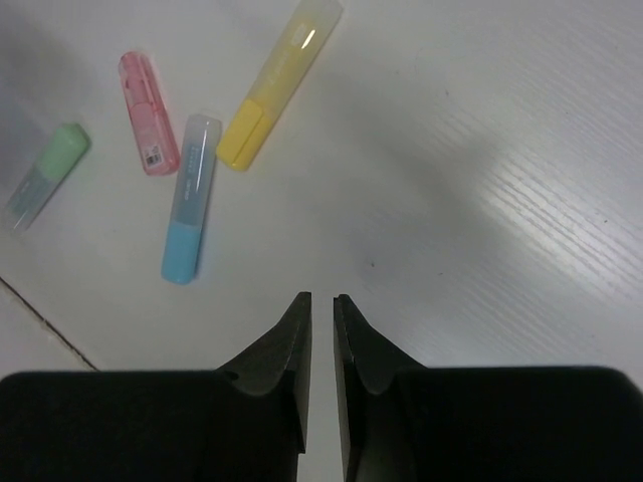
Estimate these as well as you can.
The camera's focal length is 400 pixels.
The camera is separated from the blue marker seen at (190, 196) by 26.7 cm.
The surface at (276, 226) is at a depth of 26.3 cm.
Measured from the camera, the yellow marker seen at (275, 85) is 23.5 cm away.
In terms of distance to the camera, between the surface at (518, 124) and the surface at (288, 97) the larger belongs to the surface at (288, 97).
